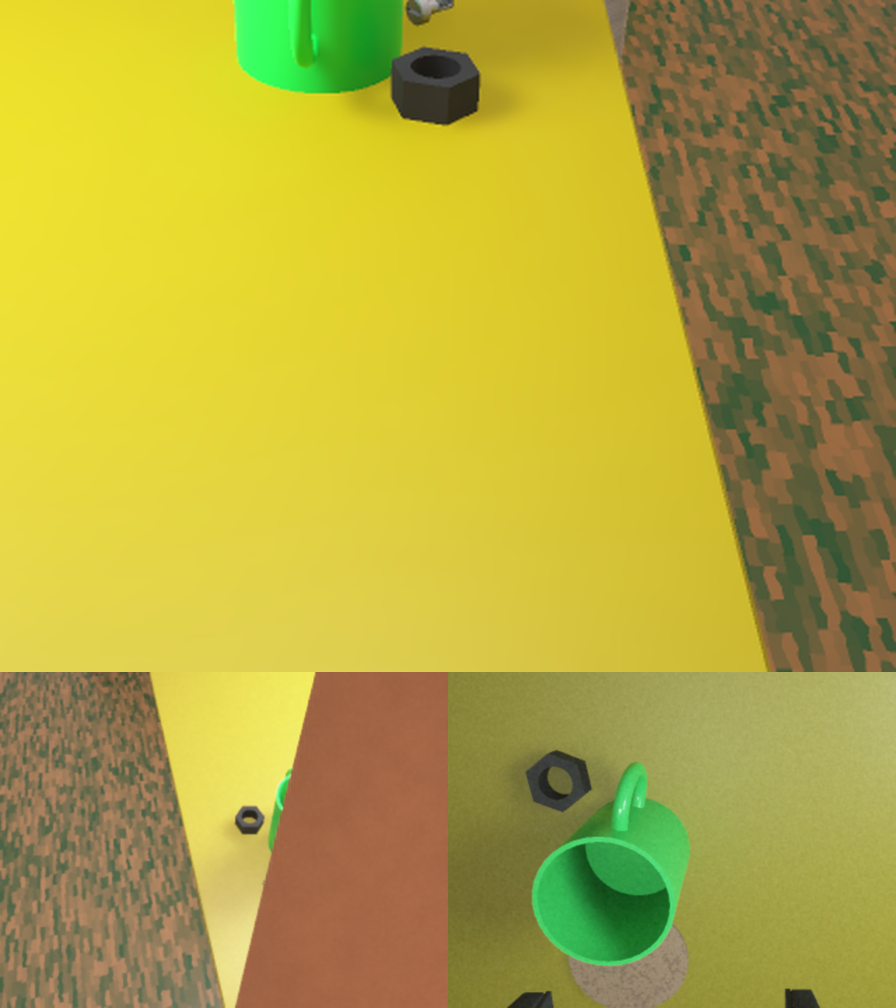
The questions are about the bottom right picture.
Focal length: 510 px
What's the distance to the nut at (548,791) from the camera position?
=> 40.9cm.
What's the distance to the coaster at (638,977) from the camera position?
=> 45.7cm.
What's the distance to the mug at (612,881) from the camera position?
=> 43.3cm.
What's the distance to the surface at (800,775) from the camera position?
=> 39.2cm.
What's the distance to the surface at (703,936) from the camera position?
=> 44.3cm.
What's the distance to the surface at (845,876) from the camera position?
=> 41.2cm.
